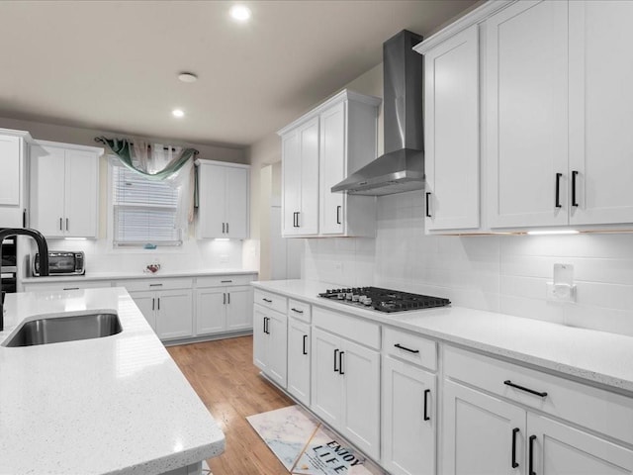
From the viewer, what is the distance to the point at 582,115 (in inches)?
59.5

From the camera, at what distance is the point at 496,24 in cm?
184

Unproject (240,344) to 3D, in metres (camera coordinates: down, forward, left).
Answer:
(1.41, 4.95, 0.99)

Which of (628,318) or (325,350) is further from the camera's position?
(325,350)

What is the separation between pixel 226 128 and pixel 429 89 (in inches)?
129

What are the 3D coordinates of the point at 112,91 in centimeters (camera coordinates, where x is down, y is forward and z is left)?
(-143, 369, 200)

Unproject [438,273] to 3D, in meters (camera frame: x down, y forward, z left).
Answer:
(0.24, 2.52, -0.82)

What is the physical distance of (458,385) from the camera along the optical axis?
64.9 inches

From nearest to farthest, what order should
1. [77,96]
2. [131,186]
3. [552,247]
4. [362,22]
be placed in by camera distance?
1. [552,247]
2. [362,22]
3. [77,96]
4. [131,186]

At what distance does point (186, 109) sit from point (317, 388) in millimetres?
3253

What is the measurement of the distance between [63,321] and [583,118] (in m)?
2.64

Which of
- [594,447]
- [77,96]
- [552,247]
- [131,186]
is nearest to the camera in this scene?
[594,447]

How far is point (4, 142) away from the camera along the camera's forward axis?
12.9ft

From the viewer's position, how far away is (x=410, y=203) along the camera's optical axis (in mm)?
2750

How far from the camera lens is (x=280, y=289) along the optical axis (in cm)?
327

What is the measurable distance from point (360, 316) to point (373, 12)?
195 cm

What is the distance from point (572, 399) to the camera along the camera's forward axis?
1.26 meters

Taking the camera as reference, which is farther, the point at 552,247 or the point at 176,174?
the point at 176,174

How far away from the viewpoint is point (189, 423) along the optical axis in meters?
0.82

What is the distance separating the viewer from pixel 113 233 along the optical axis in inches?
200

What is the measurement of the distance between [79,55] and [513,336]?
3592 millimetres

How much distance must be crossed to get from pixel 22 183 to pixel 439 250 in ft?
14.0

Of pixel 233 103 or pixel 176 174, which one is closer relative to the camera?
pixel 233 103
